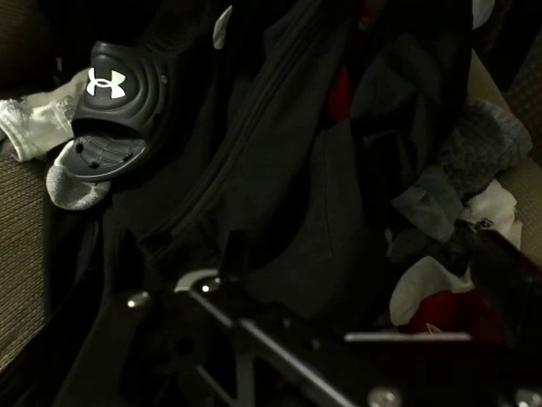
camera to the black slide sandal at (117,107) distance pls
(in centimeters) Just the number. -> 44.3
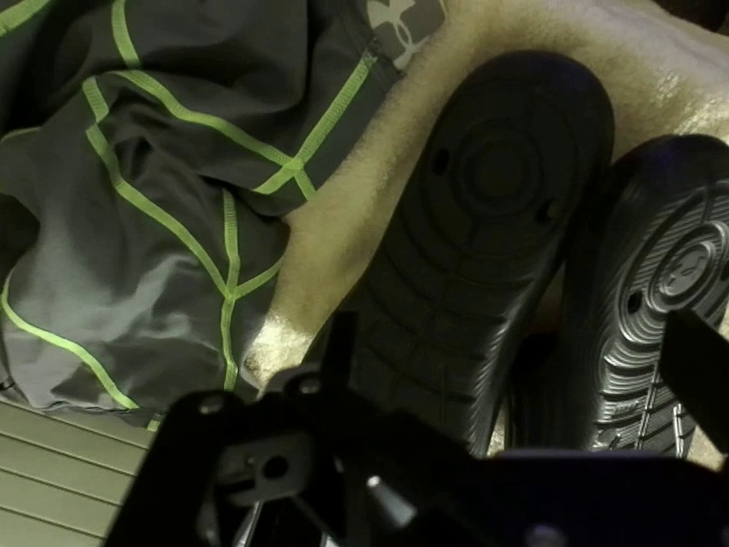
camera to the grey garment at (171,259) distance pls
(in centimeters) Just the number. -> 31.7
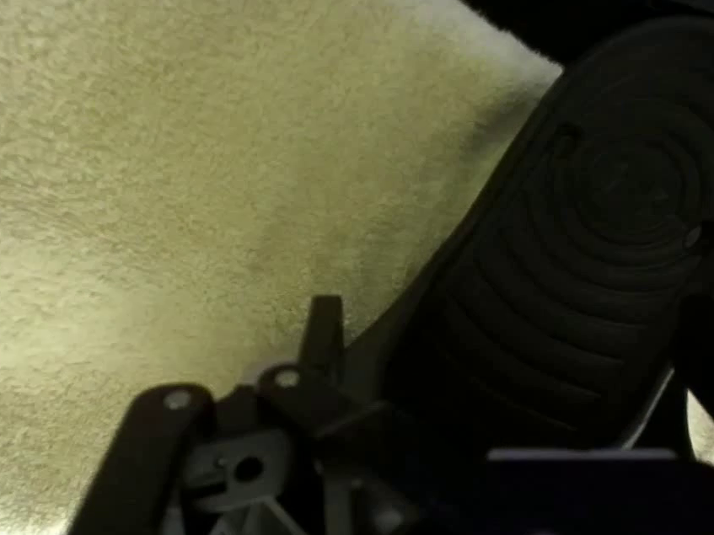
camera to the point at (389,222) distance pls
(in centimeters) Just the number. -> 23.4
